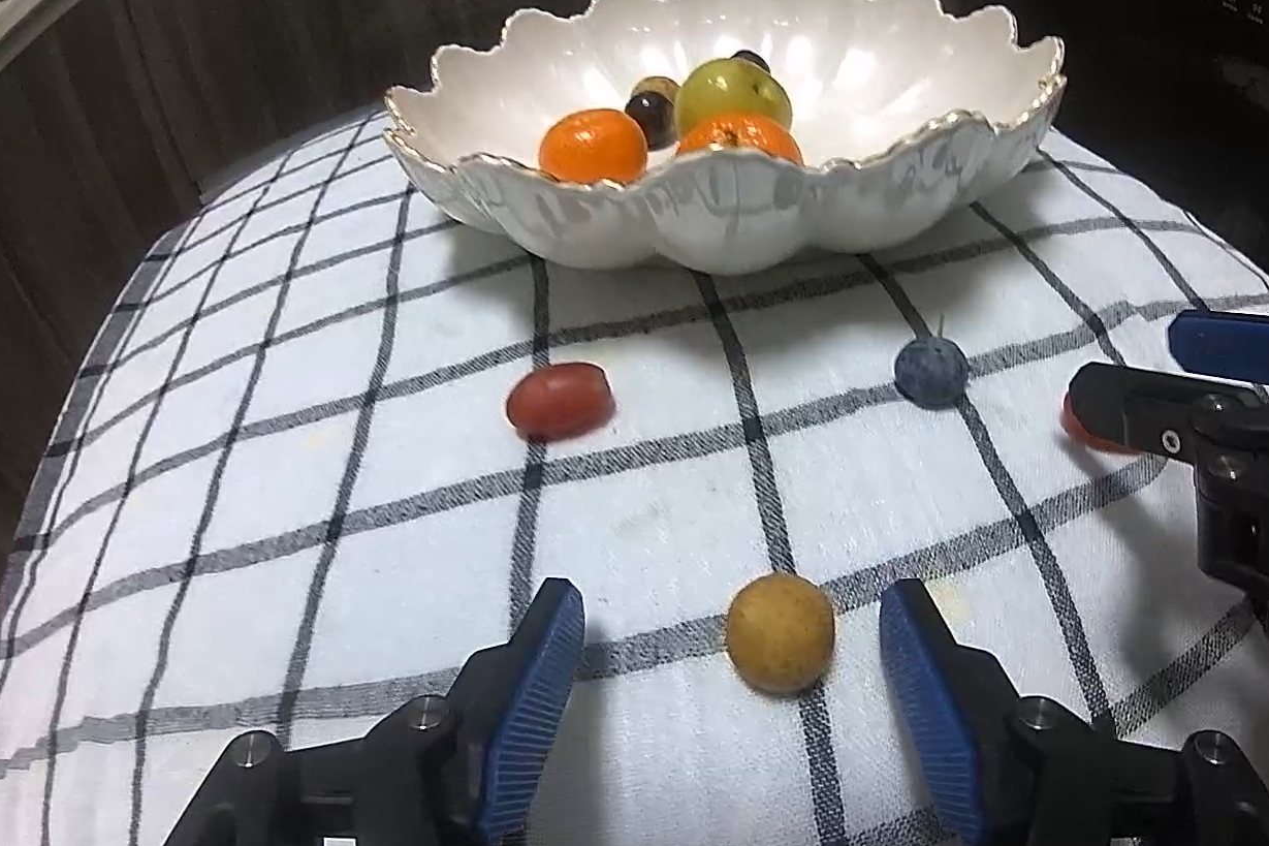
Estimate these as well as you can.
Which direction, right or left, would the red oval fruit at pixel (563, 400) need to go to end up on the other side of the blueberry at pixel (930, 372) as seen by the camera?
Right

Always grabbing the leftmost remaining item in view, which of the red oval fruit at pixel (563, 400) or the blueberry gets picked second?
The blueberry

First claim: the small round yellow-brown fruit at pixel (781, 619) is nearer the camera than the red oval fruit at pixel (563, 400). Second claim: the red oval fruit at pixel (563, 400) is nearer the camera than the small round yellow-brown fruit at pixel (781, 619). Which is true, the first claim or the second claim?
The first claim

With focus locked on the red oval fruit at pixel (563, 400), does the small round yellow-brown fruit at pixel (781, 619) sit in front of the focus or behind the focus?
In front of the focus

From which side should air be blown at the checked cloth at pixel (287, 502) to move it toward the photo's middle, right or left?
Left

